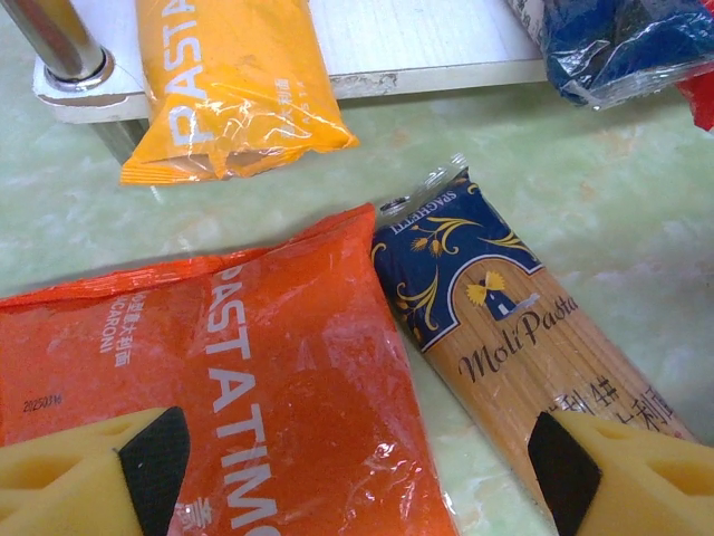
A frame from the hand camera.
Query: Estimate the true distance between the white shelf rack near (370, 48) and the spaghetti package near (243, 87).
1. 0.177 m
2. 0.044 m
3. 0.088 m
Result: 3
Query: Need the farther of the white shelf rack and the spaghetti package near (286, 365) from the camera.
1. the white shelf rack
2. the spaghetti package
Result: 1
